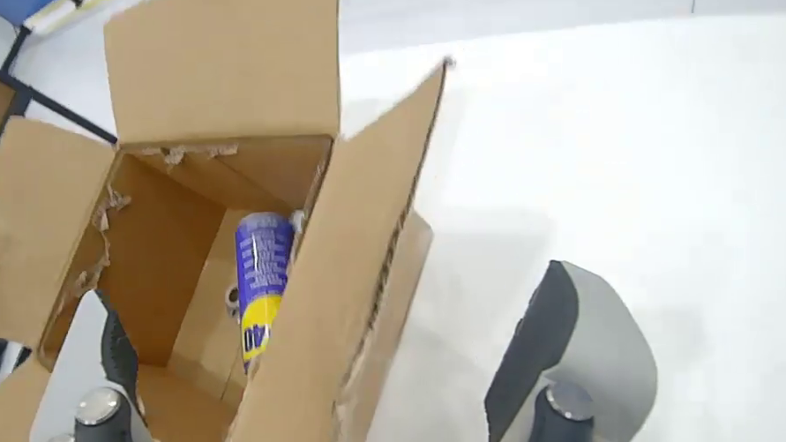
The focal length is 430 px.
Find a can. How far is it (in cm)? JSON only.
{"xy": [264, 285], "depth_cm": 40.4}
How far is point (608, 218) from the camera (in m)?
0.317
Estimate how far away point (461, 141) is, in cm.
41.1
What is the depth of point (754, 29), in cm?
29.8
